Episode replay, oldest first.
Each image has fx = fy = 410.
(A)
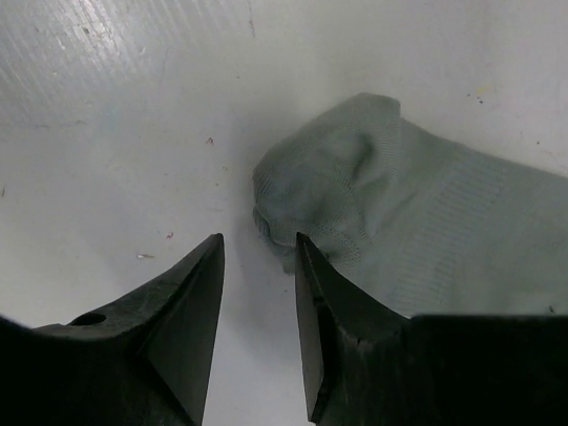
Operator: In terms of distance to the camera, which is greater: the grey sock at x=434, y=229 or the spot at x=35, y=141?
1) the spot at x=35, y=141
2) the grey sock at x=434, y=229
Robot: 2
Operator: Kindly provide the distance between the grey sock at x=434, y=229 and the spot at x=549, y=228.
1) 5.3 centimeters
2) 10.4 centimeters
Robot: 1
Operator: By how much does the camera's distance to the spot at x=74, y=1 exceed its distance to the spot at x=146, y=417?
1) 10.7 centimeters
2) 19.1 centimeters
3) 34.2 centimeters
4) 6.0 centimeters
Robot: 4
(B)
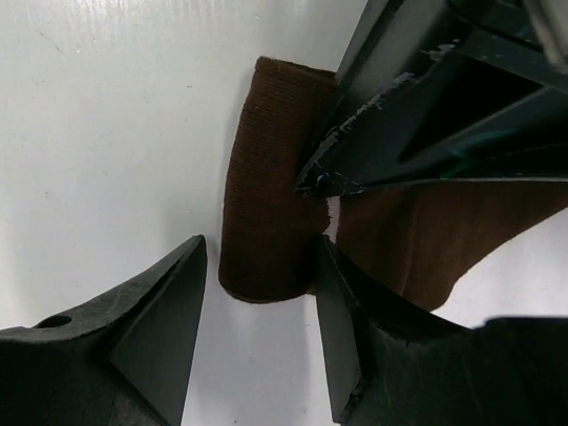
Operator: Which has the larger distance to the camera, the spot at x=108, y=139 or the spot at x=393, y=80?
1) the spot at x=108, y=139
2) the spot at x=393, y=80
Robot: 1
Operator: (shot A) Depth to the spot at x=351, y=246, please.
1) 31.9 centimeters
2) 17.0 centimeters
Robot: 2
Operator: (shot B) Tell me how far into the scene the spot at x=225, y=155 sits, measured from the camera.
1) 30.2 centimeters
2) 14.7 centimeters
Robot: 2
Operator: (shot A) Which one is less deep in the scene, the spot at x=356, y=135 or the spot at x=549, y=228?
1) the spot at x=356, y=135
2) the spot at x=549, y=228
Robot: 1
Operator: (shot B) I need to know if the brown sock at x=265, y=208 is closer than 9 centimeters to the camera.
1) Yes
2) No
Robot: 2
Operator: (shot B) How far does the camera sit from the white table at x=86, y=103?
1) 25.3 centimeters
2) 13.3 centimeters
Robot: 2
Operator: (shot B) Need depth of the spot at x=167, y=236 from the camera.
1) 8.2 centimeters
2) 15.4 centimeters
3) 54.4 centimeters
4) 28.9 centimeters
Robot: 2
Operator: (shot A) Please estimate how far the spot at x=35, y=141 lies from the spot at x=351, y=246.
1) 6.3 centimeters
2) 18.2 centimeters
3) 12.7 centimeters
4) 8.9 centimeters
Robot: 3
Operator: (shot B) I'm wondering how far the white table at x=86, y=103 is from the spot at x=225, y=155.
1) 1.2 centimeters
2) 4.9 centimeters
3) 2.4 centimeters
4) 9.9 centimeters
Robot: 2
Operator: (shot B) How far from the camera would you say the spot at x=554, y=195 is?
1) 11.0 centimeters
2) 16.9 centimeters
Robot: 2
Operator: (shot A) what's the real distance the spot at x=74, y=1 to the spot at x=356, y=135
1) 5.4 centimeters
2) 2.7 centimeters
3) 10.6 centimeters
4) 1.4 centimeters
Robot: 3
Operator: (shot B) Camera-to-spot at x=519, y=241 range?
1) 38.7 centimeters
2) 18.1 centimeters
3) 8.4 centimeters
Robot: 2
